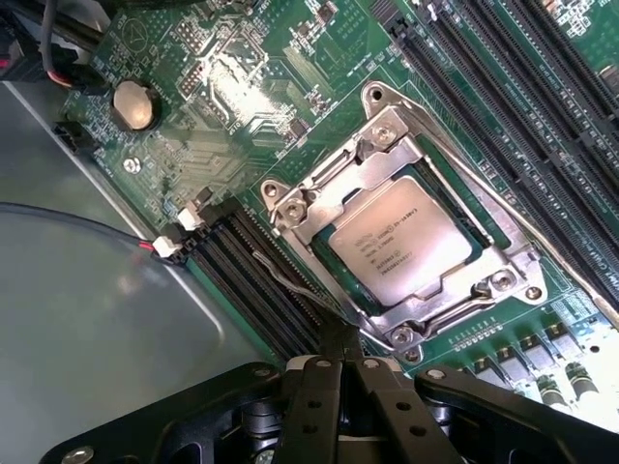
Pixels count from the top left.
Please tell me the depth of the cpu @ column 399, row 242 as seen from the camera.

5.7 in

What distance is the motherboard @ column 242, row 58 from the camera at?

5.8 in

Does the camera see the round coin battery @ column 133, row 104 from a shorter distance than point column 542, row 113? Answer yes or no.

no

From the camera, how far is point column 18, row 296?

5.1 in

Of the two, point column 405, row 430 and point column 393, row 95, which one is farther back?

point column 393, row 95

